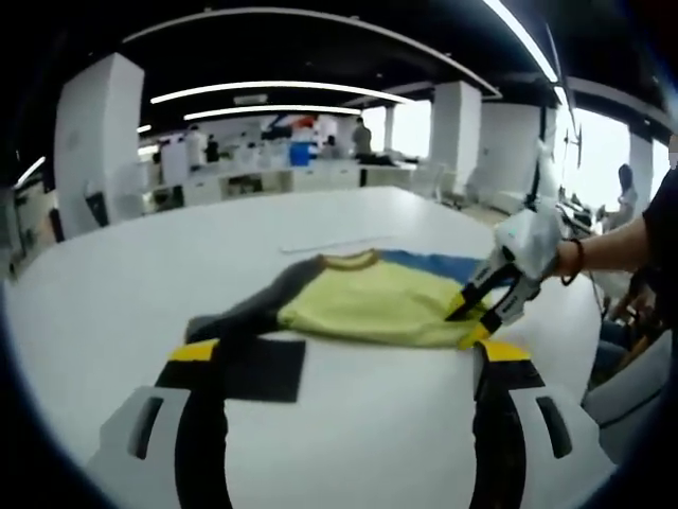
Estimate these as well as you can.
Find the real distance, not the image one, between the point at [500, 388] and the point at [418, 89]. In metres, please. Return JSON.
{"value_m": 6.20}
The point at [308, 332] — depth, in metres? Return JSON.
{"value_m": 0.28}
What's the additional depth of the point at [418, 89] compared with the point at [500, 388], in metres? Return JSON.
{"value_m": 4.34}
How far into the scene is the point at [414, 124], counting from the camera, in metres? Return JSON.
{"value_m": 5.00}
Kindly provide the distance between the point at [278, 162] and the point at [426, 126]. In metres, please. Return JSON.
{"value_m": 4.18}
